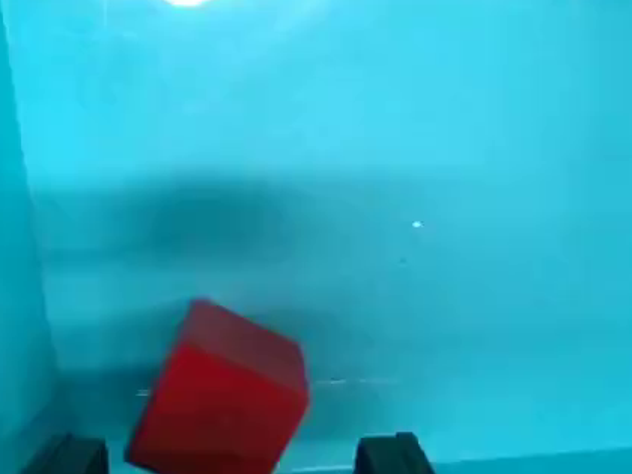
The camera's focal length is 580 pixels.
depth of point [143, 249]: 222 mm.
the red block depth: 182 mm.
point [202, 35] observed depth: 207 mm.
